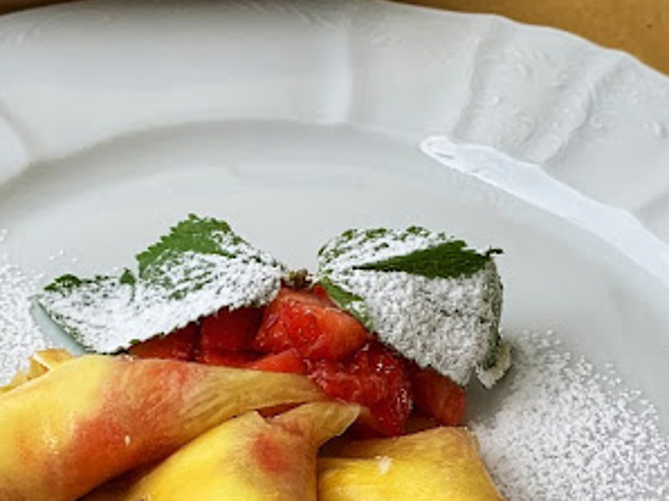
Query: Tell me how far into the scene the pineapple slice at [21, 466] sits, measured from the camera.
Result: 19.6 in
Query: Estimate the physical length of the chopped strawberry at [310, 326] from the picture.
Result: 1.0 in
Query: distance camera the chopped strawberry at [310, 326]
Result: 20.9 in
